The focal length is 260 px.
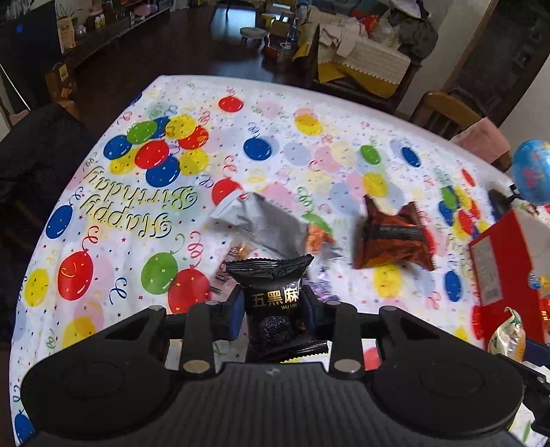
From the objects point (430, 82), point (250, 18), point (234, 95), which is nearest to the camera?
point (234, 95)

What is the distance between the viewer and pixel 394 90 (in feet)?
5.331

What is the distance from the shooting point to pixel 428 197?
14.15 inches

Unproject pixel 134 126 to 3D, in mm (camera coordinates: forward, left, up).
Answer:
(318, 203, 152)

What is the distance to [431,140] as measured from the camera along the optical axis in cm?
46.3

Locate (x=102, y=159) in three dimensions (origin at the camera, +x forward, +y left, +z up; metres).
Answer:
(0.276, 0.224, 0.092)

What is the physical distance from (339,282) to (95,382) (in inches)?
9.54

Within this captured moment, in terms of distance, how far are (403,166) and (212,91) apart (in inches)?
13.71

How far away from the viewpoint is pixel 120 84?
1.505 metres

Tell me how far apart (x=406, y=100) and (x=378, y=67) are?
47.1 centimetres

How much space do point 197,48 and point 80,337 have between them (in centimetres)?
263.1

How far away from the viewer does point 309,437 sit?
0.127 ft

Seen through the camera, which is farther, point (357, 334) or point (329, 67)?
point (329, 67)

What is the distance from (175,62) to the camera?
176.9 centimetres

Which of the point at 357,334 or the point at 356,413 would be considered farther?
the point at 357,334

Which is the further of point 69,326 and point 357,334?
point 69,326

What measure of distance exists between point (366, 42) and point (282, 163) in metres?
1.702

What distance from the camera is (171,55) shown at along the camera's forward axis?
6.009 ft

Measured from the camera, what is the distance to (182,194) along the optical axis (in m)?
0.274

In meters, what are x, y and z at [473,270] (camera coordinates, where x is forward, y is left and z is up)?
(0.307, -0.311, -0.063)

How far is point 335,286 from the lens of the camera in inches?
10.03

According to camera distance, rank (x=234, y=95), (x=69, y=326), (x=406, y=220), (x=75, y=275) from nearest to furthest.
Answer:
(x=69, y=326), (x=75, y=275), (x=406, y=220), (x=234, y=95)

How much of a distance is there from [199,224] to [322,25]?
70.87 inches
